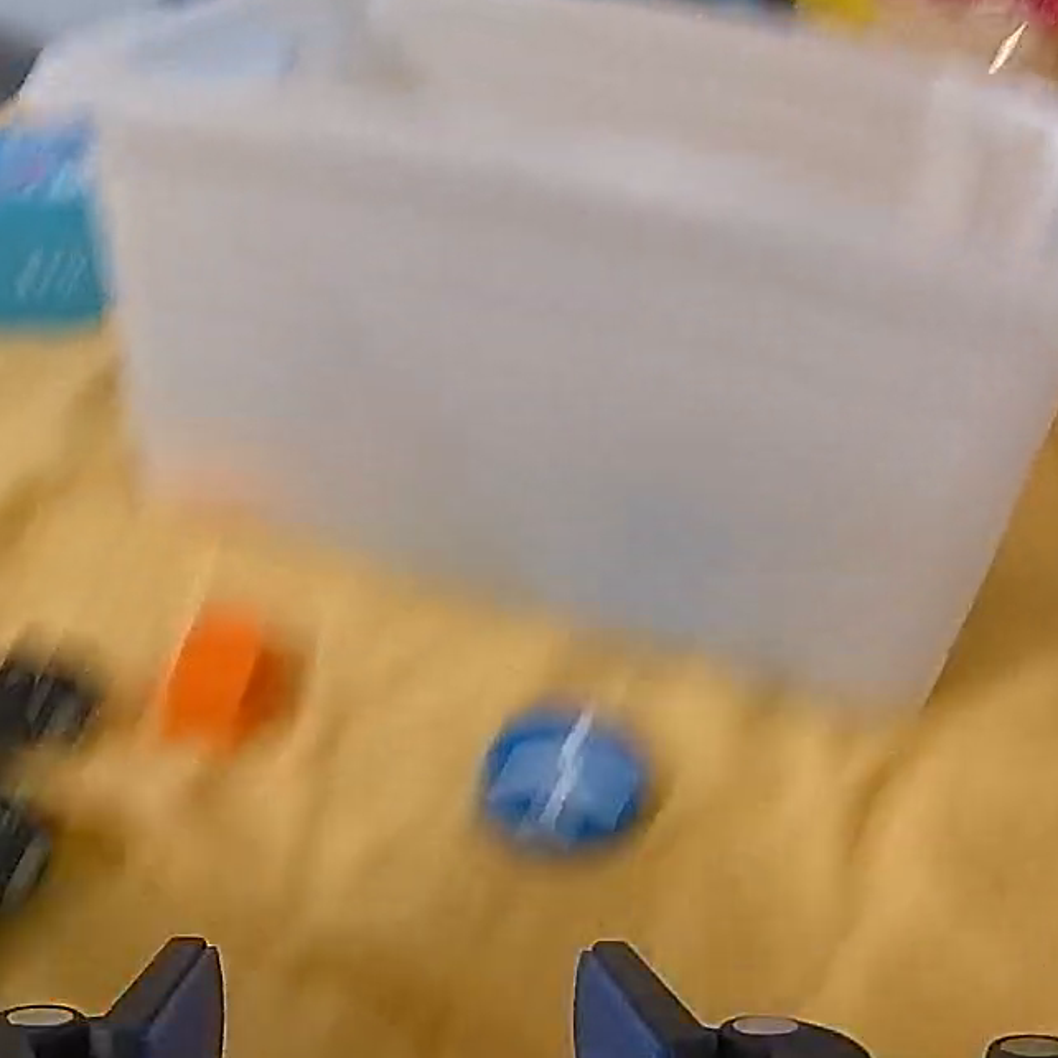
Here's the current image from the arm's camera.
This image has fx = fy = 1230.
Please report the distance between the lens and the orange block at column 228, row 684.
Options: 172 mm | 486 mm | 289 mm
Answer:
289 mm
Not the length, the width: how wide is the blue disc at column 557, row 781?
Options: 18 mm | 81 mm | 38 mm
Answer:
38 mm
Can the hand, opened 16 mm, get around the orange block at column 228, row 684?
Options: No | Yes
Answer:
No
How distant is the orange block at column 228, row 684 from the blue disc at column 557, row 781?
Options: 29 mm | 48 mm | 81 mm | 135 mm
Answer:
81 mm
